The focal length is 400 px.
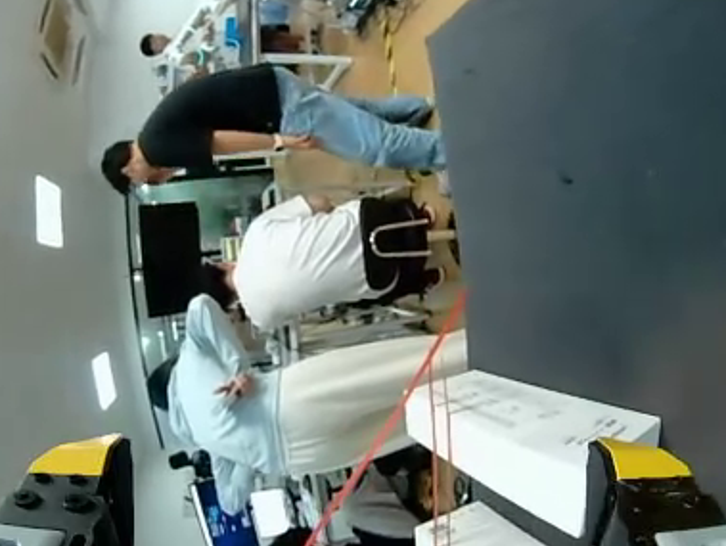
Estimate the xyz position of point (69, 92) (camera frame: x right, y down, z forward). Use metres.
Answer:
(-2.962, -1.819, 2.987)

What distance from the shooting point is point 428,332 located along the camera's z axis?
219.6cm

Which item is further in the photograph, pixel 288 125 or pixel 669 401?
pixel 288 125

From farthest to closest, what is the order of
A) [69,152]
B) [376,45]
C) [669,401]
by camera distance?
[69,152], [376,45], [669,401]

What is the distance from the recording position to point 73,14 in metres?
2.63

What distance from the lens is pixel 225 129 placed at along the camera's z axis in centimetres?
134.3

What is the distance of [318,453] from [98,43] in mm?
5033

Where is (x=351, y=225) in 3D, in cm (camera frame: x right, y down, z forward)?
(-4.0, -16.8, 141.2)

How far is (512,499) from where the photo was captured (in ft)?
0.96

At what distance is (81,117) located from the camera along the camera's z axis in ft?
11.09

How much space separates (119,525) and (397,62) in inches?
94.34

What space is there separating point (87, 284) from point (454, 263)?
387.2 cm

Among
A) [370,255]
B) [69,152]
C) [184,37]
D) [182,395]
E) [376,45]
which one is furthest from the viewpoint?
[69,152]

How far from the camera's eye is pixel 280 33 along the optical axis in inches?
130.03

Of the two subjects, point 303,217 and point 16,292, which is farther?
point 16,292

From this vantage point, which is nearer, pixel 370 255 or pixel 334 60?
pixel 370 255

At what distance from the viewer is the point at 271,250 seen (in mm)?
1386

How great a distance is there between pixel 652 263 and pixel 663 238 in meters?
0.02

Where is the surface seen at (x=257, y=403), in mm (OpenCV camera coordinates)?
(-260, 323, 941)

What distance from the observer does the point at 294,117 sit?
1362 millimetres

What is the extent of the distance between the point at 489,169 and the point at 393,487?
160.5 cm

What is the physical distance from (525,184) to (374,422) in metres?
0.77

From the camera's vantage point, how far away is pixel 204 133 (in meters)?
1.29
